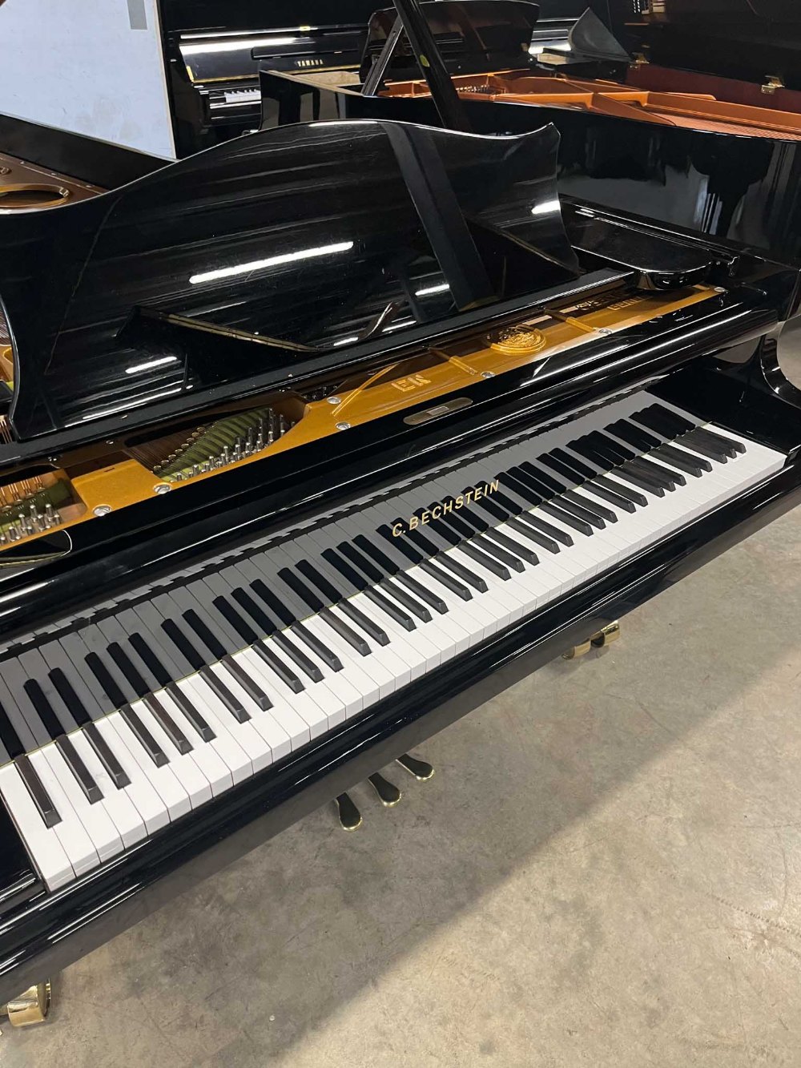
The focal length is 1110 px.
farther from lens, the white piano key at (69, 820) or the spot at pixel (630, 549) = spot at pixel (630, 549)
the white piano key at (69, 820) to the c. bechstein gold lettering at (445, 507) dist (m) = 0.55
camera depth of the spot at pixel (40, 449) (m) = 1.13
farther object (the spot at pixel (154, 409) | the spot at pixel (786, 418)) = spot at pixel (786, 418)
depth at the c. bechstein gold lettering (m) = 1.32
